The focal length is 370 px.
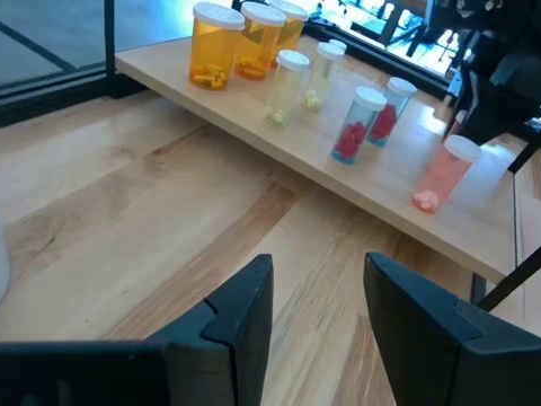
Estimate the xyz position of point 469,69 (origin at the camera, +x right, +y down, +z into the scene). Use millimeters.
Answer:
(168, -113, 300)

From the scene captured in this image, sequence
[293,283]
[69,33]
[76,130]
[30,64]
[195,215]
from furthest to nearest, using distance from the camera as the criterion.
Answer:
[69,33], [30,64], [76,130], [195,215], [293,283]

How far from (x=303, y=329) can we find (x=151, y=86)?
24.6 cm

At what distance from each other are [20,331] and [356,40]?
2.292ft

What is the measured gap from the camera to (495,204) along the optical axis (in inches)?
13.00

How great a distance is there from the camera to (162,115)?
363 mm

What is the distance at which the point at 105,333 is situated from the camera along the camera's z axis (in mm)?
197

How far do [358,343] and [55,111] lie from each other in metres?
0.313

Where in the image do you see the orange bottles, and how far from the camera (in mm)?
(231,46), 327 mm

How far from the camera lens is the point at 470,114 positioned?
289mm

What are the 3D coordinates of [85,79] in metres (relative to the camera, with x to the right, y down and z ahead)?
(-0.171, -0.114, 0.342)

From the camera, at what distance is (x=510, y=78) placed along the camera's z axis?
0.223 metres

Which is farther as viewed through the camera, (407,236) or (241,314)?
(407,236)

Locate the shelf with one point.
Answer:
(260,148)

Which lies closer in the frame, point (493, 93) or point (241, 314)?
point (241, 314)

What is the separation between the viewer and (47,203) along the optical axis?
24.9 centimetres

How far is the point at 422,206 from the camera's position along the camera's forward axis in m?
0.290

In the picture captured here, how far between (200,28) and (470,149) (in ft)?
0.785

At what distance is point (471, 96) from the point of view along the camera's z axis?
0.304 meters
